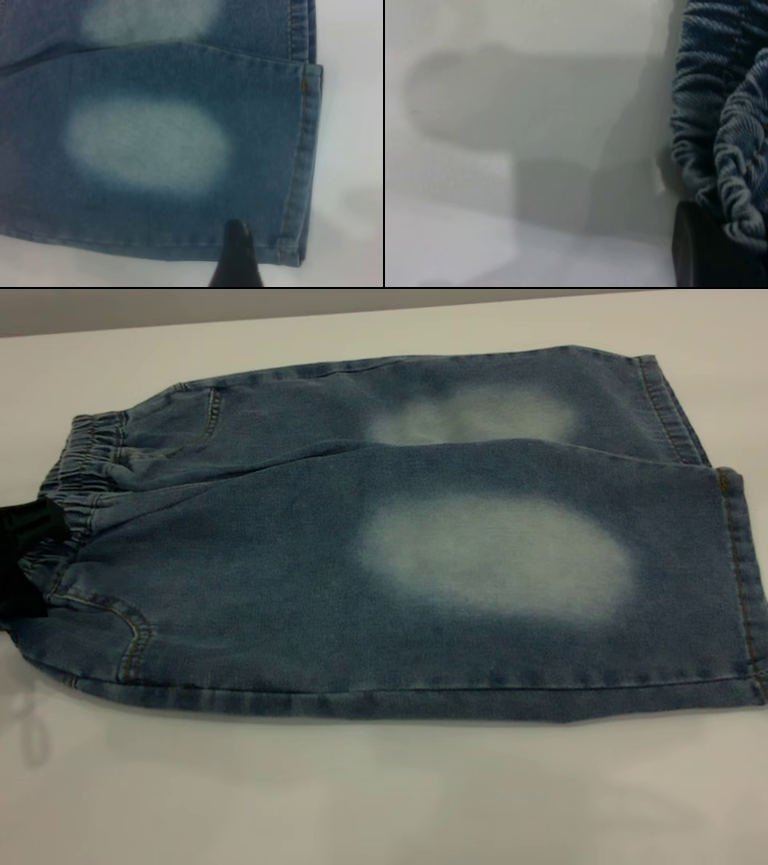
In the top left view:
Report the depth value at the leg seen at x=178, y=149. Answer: Somewhere near 39.7 cm.
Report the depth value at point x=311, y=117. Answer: Somewhere near 37.1 cm.
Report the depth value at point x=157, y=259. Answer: Somewhere near 39.6 cm.
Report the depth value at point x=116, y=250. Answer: Somewhere near 40.7 cm.
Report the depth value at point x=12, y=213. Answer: Somewhere near 44.8 cm.
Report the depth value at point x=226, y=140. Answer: Somewhere near 38.5 cm.
